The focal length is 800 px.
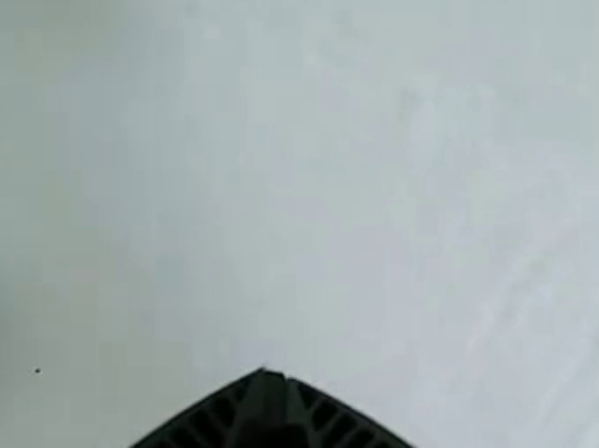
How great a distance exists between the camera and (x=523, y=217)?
0.197m

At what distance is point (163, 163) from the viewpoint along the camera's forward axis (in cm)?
20.2

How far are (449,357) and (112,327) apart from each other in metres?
0.090

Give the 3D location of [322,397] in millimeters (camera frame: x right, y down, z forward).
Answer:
(4, 27, 123)

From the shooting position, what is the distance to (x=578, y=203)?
196 millimetres

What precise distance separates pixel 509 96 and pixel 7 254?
133 mm

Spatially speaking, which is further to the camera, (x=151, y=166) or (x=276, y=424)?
(x=151, y=166)

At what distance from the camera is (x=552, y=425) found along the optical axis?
0.683 feet

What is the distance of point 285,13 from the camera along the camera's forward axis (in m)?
0.192

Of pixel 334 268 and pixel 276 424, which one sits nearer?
pixel 276 424

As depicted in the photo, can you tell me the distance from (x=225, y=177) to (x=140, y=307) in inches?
1.65

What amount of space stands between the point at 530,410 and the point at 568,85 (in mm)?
84

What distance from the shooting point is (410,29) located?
0.625 ft

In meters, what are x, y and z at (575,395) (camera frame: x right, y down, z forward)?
(0.073, 0.045, 0.206)

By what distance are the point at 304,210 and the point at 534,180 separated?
0.057 m

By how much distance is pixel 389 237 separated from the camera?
0.659 feet

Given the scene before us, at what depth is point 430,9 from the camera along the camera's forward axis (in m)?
0.189

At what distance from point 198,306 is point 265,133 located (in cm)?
4.9

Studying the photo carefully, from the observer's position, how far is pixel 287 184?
0.657 ft

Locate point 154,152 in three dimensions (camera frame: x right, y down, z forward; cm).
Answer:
(-3.6, -1.8, 20.1)
